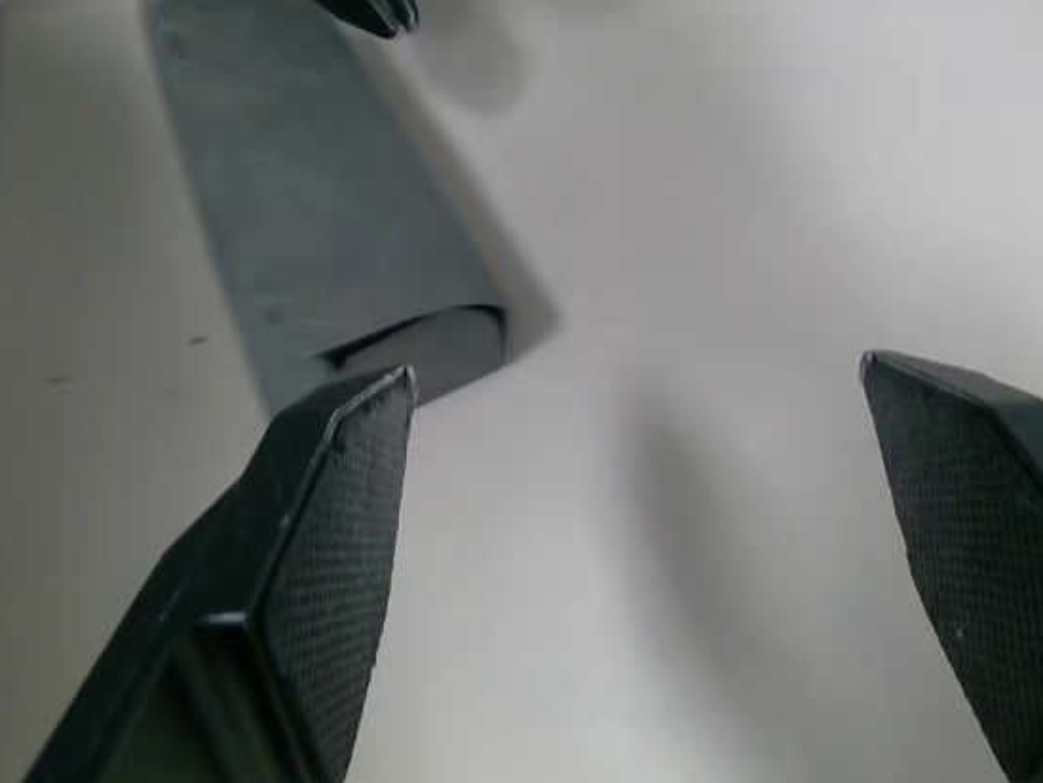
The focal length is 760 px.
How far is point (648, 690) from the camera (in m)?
0.147
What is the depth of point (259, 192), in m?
0.192
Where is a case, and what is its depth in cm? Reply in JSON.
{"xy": [318, 215], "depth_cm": 18.7}
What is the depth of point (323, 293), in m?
0.174
